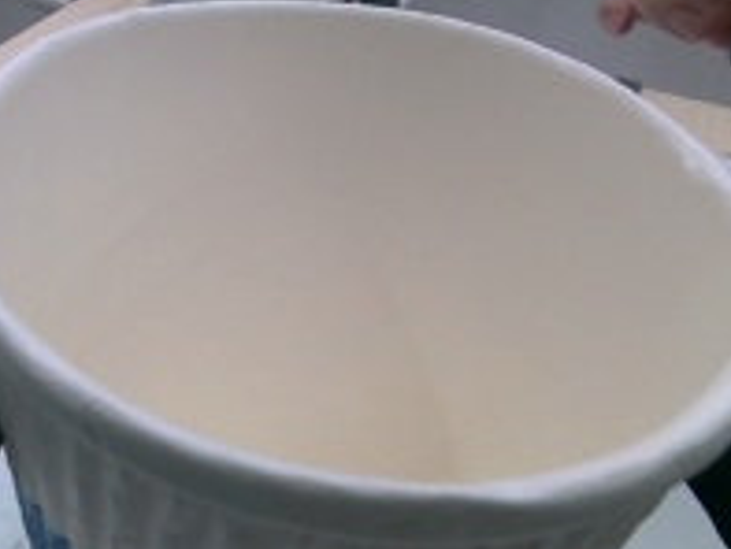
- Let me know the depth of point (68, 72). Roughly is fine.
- 8 cm
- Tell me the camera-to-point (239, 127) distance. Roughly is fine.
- 9 cm
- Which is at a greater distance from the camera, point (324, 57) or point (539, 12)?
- Point (539, 12)
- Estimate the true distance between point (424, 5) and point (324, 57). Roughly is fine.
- 239 cm
